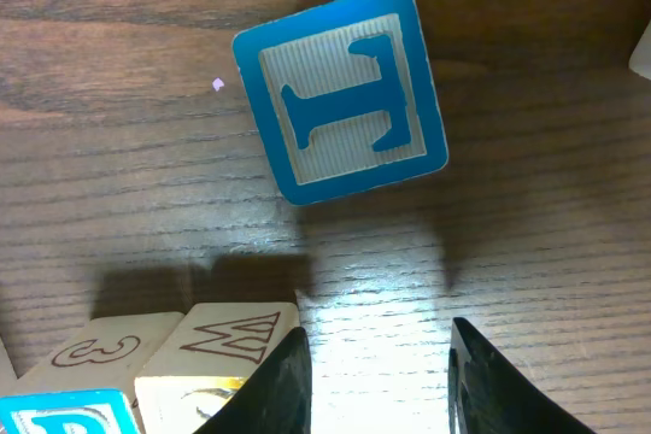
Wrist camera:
If a depth image from this camera shows near things brighter, would the block at (334, 65) appear brighter than the wooden cube at (99, 361)? Return JSON.
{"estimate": "yes"}
In a horizontally flipped copy of this image, which side of the block at (334, 65) would the wooden cube at (99, 361) be on, left or right? Return JSON.
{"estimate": "right"}
If the picture were rotated 270 degrees clockwise, would the wooden cube at (99, 361) appear above or below the block at (334, 65)? Return JSON.
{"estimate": "below"}
In standard image coordinates, where y grows downward, which of the wooden cube at (99, 361) or the block at (334, 65) has the larger y value? Return JSON.
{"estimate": "the wooden cube"}
